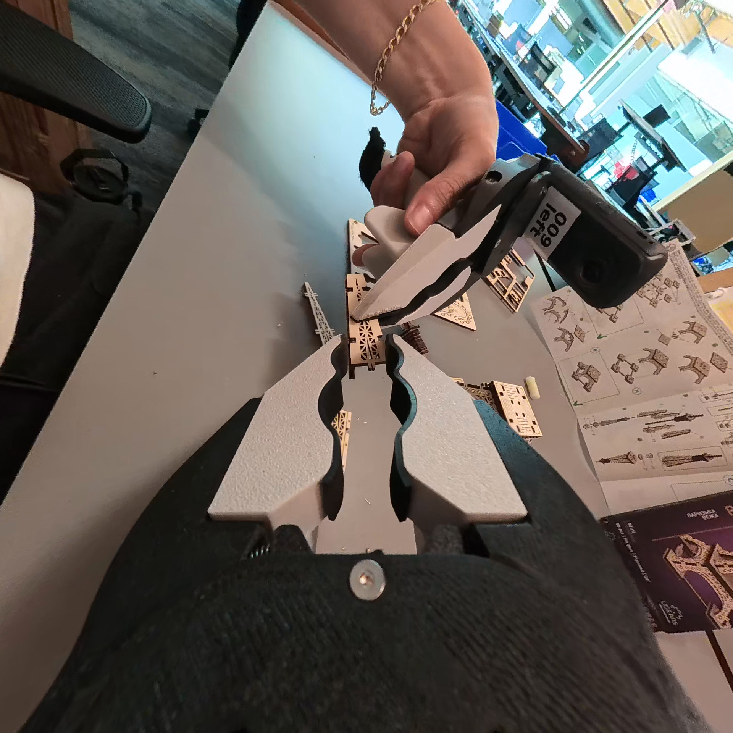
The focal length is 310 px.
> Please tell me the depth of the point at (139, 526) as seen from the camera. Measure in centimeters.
6.1
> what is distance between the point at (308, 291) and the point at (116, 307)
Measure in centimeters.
12.0
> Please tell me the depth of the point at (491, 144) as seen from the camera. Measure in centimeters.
18.0
